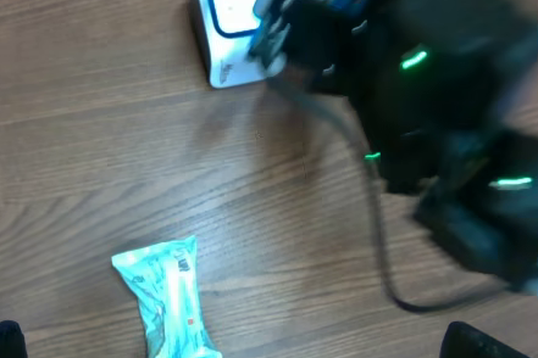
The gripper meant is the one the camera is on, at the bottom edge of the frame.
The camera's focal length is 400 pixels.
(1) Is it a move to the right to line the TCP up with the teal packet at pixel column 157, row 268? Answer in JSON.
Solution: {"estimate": false}
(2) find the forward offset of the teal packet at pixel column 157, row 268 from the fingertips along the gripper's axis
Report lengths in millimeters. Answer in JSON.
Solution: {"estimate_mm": 241}
